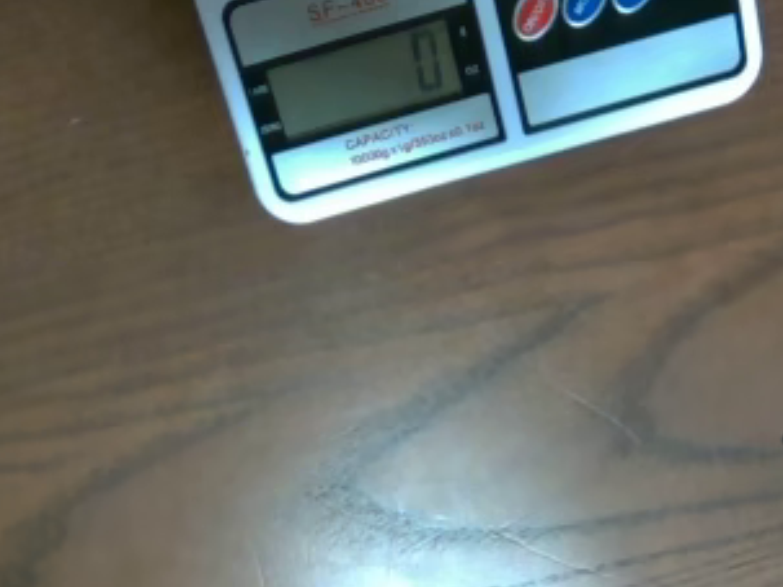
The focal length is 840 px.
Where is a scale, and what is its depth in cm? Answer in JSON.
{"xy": [435, 55], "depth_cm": 23.3}
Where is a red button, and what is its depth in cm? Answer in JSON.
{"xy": [538, 3], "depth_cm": 23.2}
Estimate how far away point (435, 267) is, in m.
0.26
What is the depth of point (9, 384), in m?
0.26
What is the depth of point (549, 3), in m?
0.23
